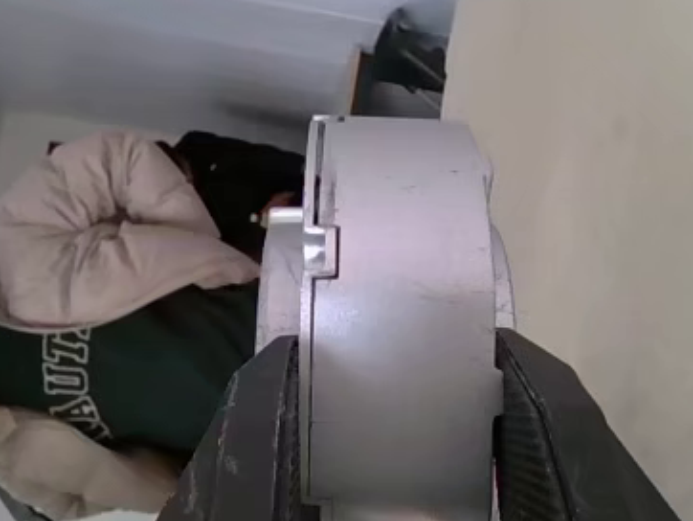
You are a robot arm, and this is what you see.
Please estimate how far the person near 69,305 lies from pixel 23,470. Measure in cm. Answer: 32.7
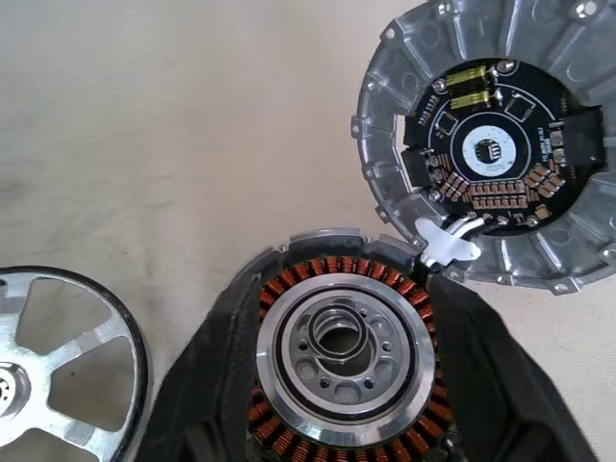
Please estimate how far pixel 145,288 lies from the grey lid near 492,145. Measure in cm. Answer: 14.5
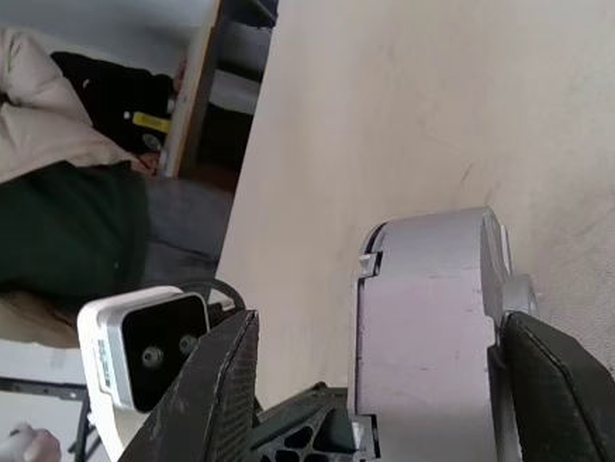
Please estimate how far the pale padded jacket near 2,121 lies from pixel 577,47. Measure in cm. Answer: 111.2
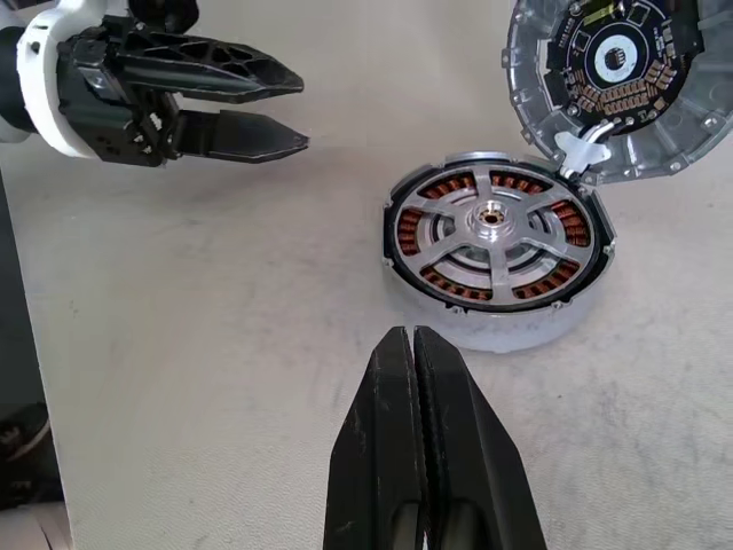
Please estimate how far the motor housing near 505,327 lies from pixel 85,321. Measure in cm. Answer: 18.7
